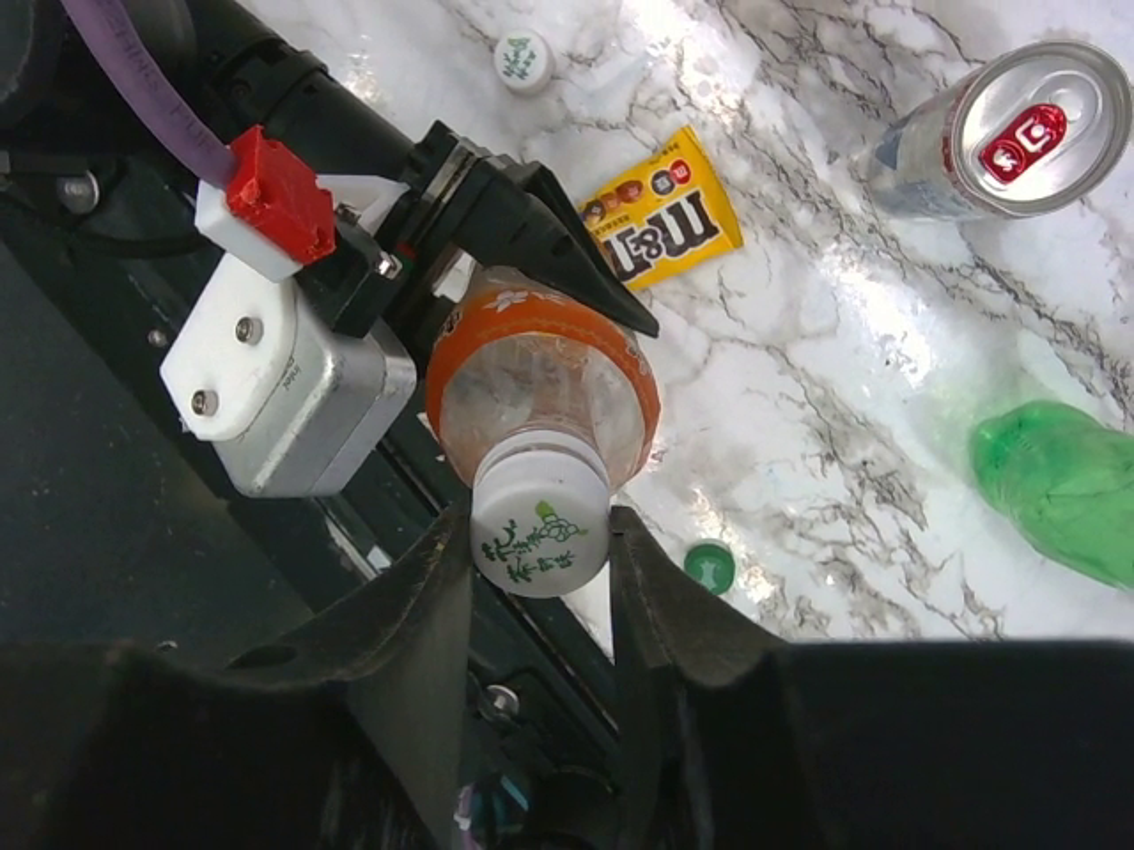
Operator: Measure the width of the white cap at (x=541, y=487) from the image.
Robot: about 2.6 centimeters
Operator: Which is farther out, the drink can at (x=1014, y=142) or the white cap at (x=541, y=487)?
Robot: the drink can
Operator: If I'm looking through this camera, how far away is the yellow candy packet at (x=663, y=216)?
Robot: about 35.6 centimeters
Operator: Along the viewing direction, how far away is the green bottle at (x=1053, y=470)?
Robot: about 28.8 centimeters
